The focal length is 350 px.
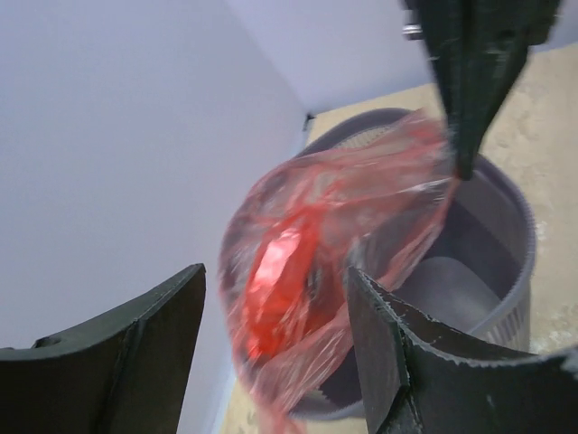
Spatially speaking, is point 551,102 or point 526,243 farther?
point 551,102

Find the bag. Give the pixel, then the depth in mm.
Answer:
(299, 271), 314 mm

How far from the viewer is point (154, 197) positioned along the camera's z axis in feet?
1.93

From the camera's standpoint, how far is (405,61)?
75.2 cm

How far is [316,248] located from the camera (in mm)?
311

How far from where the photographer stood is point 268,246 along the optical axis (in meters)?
0.32

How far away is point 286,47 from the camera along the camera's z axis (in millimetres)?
805

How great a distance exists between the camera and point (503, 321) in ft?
0.70

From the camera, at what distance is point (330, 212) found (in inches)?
11.66

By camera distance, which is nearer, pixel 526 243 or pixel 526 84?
pixel 526 243

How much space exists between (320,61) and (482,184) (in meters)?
0.65

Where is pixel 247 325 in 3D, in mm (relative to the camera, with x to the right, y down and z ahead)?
(-41, 90, 299)

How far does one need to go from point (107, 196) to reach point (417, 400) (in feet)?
1.82

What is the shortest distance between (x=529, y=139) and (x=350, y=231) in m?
0.46

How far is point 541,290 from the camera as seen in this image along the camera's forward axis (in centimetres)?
45.3

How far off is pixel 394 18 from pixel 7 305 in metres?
0.78

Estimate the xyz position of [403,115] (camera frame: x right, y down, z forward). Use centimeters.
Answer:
(10.1, -9.7, 32.5)

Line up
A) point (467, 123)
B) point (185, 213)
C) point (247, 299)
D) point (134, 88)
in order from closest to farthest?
point (467, 123) < point (247, 299) < point (134, 88) < point (185, 213)
